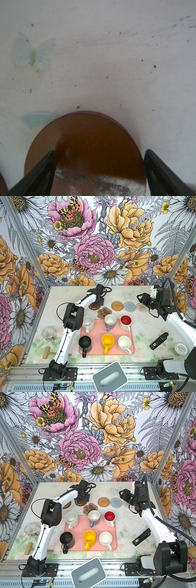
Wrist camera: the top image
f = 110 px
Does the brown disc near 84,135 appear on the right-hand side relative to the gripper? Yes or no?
No.
